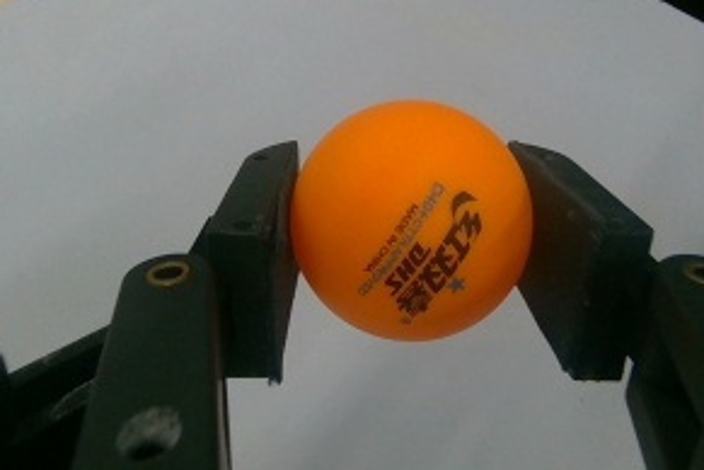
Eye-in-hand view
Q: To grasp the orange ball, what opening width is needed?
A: Just about 1.6 inches.
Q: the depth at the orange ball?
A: Around 3.2 inches.
